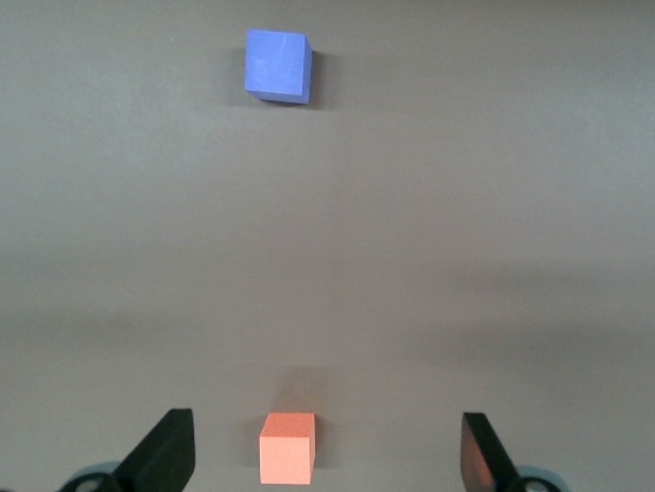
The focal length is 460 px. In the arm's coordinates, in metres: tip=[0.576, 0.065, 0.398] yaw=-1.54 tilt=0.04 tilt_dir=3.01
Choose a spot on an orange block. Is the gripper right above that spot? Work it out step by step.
Orange block: at (286, 438)
Where the gripper would land: (351, 253)
Offset right in the image ≈ -0.081 m
Offset up in the image ≈ -0.216 m
Image right, in the arm's axes = (cos(yaw), sin(yaw)) = (cos(-1.54), sin(-1.54)) = (0.031, -1.000)
Image up, in the arm's axes = (-sin(yaw), cos(yaw)) = (1.000, 0.031)
Move = offset right · image right + offset up · image up = -0.081 · (0.031, -1.000) + (-0.216) · (1.000, 0.031) = (-0.219, 0.074) m
New position = tip + move = (0.576, 0.065) + (-0.219, 0.074) = (0.357, 0.139) m
Distance to move = √((-0.219)² + 0.074²) = 0.231 m
Lined up (within 0.02 m)? 0.231 ≥ 0.02, so no
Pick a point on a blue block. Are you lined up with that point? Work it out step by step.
Blue block: at (279, 55)
Where the gripper would land: (351, 253)
Offset right in the image ≈ -0.070 m
Offset up in the image ≈ 0.216 m
Image right, in the arm's axes = (cos(yaw), sin(yaw)) = (cos(-1.54), sin(-1.54)) = (0.031, -1.000)
Image up, in the arm's axes = (-sin(yaw), cos(yaw)) = (1.000, 0.031)
Move = offset right · image right + offset up · image up = -0.070 · (0.031, -1.000) + 0.216 · (1.000, 0.031) = (0.214, 0.077) m
New position = tip + move = (0.576, 0.065) + (0.214, 0.077) = (0.790, 0.142) m
Distance to move = √(0.214² + 0.077²) = 0.227 m
Lined up (within 0.02 m)? 0.227 ≥ 0.02, so no
